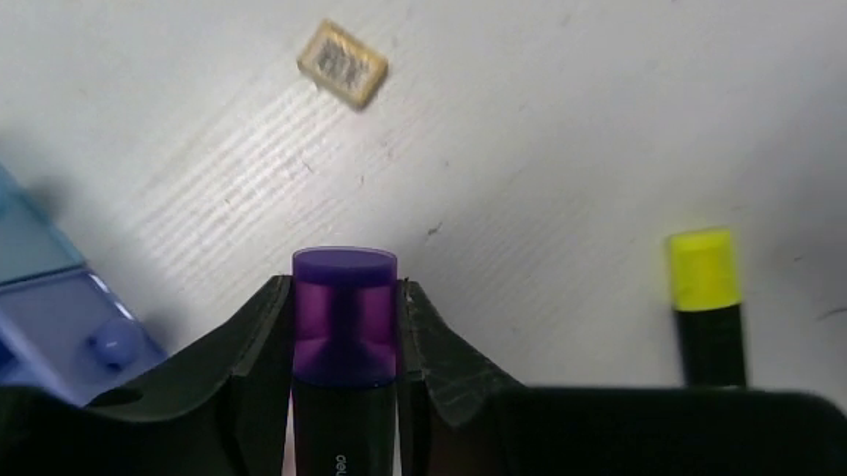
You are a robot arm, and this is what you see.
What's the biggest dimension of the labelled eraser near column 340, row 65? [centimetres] About 3.3 centimetres
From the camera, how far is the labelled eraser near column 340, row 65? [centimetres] About 23.8 centimetres
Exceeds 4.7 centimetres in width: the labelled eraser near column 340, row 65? No
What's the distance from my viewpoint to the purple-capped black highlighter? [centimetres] About 12.7 centimetres
